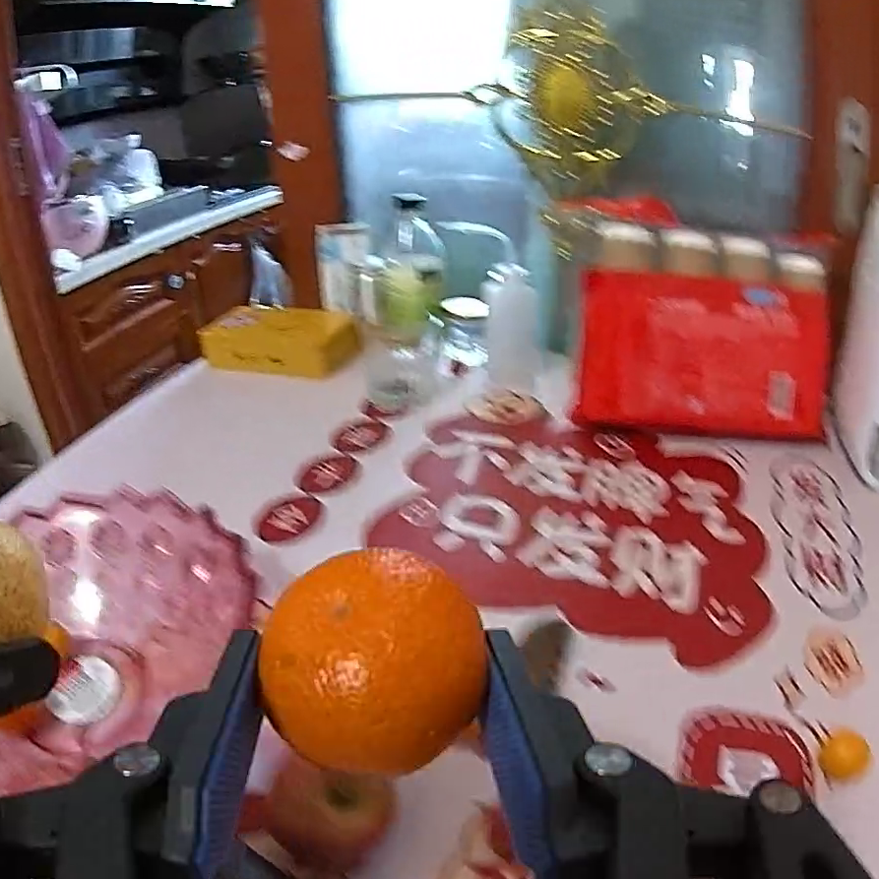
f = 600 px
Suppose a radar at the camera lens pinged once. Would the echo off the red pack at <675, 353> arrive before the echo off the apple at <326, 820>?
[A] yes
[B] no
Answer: [B] no
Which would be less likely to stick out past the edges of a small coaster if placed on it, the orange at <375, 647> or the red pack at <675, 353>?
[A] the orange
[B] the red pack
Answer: [A] the orange
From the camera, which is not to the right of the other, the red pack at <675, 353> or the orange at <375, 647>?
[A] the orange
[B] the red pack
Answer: [A] the orange
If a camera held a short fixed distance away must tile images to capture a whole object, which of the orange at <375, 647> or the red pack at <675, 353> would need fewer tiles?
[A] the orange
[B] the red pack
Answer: [A] the orange
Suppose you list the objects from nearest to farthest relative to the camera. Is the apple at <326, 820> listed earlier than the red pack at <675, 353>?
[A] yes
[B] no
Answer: [A] yes
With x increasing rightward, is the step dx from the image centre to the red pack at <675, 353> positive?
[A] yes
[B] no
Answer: [A] yes
